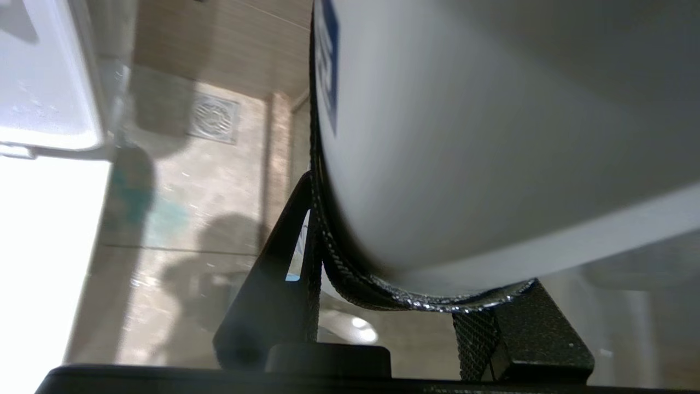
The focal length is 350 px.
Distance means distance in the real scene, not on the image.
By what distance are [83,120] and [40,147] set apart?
5.8 cm

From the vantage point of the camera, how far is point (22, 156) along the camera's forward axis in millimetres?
241

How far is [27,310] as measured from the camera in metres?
0.251

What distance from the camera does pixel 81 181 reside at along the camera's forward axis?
0.280 m

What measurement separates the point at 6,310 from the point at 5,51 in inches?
7.41

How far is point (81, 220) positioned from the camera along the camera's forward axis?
276mm

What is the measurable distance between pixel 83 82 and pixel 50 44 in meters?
0.027

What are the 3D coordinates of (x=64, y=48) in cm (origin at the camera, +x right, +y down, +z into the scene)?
(-13.9, -7.1, 16.7)

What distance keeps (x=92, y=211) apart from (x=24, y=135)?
7.9 cm

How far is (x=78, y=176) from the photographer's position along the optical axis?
0.280m

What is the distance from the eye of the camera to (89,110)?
20.7 centimetres

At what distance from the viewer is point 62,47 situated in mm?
166

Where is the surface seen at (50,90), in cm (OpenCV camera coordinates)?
(-16.5, -5.9, 18.9)

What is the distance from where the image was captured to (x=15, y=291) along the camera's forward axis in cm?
24.9

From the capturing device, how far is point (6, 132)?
0.217 meters

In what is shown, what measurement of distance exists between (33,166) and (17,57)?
0.134 m

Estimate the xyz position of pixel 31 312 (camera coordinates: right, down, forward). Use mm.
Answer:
(-234, 83, 253)
